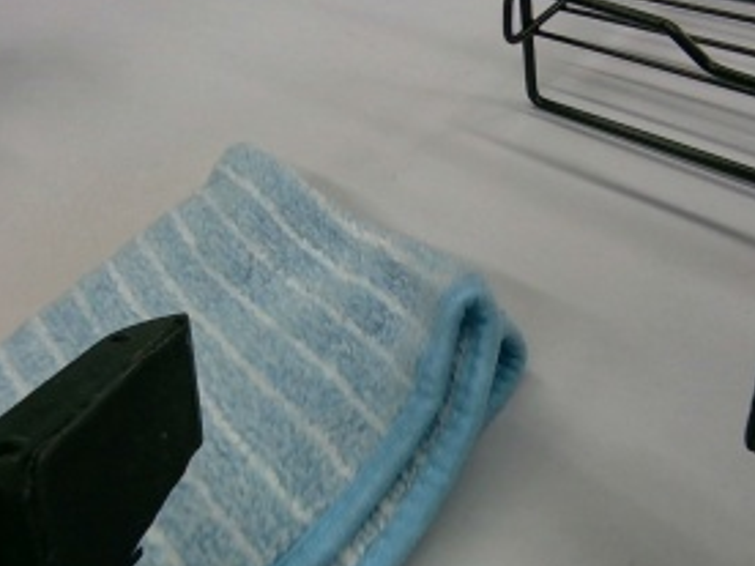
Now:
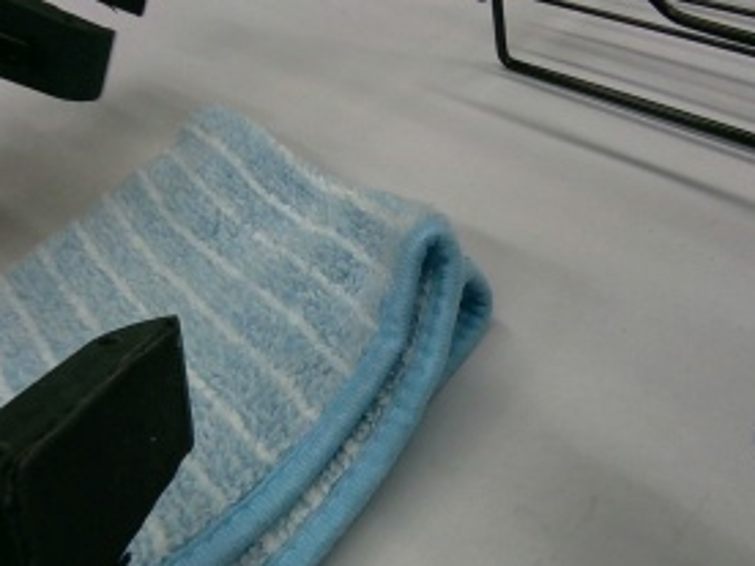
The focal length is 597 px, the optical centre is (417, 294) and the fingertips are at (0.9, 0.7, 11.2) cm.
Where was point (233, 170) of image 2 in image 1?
[266, 215]
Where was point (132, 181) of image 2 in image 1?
[165, 222]
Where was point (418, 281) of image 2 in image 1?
[455, 340]
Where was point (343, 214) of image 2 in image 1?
[376, 264]
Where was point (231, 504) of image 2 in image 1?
[267, 565]
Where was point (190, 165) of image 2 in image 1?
[222, 208]
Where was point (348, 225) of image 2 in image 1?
[382, 275]
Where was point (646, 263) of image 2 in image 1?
[681, 315]
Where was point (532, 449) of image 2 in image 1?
[567, 510]
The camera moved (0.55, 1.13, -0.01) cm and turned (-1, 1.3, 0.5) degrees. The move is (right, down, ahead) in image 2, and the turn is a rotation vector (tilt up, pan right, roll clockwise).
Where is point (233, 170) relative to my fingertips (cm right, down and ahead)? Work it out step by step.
Match in image 1: (266, 215)
Lens distortion: small
Corrected for the turn = (266, 215) rotated by (1, -1.3, -0.5) degrees = (250, 205)
Disparity in y = 205 − 170 = 35 px
Pixels from centre = 205 − 294 = -89 px
Depth = (focal length × move down − pixels from centre × move ahead) / disparity = (597 × 1.13 − (-89) × (-0.01)) / 35 = (674.61 − 0.89) / 35 = 673.72 / 35 = 19.2 cm
Right of the camera = (x − centre x) × depth / focal length = (233 − 417) × 19.2 / 597 = -5.9 cm
Down from the camera = (y − centre y) × depth / focal length = (170 − 294) × 19.2 / 597 = -4.0 cm
From the fingertips = (right, down, depth) − fingertips = (-5.9, -4.0, 19.2) − (0.9, 0.7, 11.2) = (-6.8, -4.7, 8.0) cm
Between the fingers? no
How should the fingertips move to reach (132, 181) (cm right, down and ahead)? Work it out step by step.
Match in image 1: (165, 222)
Lens distortion: small
Corrected for the turn = (165, 222) rotated by (1, -1.3, -0.5) degrees = (148, 213)
Disparity in y = 213 − 181 = 32 px
Pixels from centre = 213 − 294 = -81 px
Depth = (focal length × move down − pixels from centre × move ahead) / disparity = (597 × 1.13 − (-81) × (-0.01)) / 32 = (674.61 − 0.81) / 32 = 673.8 / 32 = 21.1 cm
Right of the camera = (x − centre x) × depth / focal length = (132 − 417) × 21.1 / 597 = -10.1 cm
Down from the camera = (y − centre y) × depth / focal length = (181 − 294) × 21.1 / 597 = -4.0 cm
From the fingertips = (right, down, depth) − fingertips = (-10.1, -4.0, 21.1) − (0.9, 0.7, 11.2) = (-11.0, -4.7, 9.9) cm
Between the fingers? no
